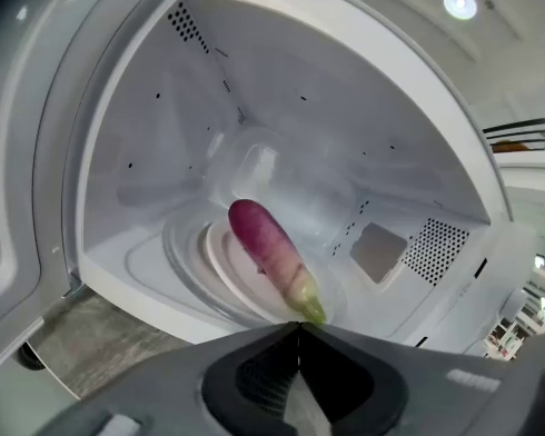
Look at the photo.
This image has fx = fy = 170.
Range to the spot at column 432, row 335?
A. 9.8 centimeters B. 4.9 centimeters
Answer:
A.
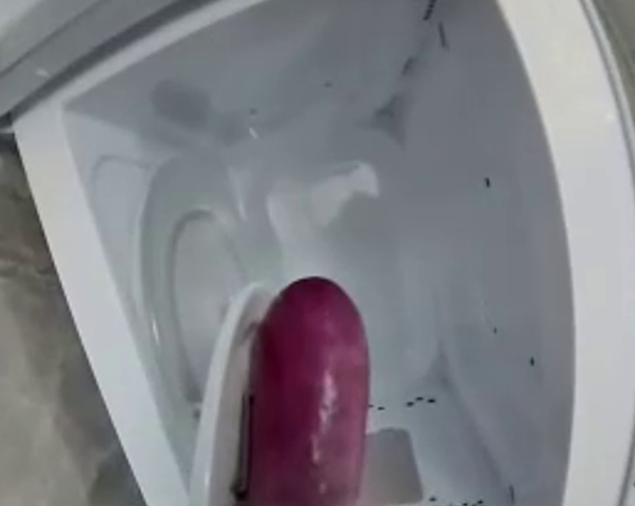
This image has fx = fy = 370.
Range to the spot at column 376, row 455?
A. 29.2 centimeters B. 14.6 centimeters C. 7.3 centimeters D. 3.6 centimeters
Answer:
A.
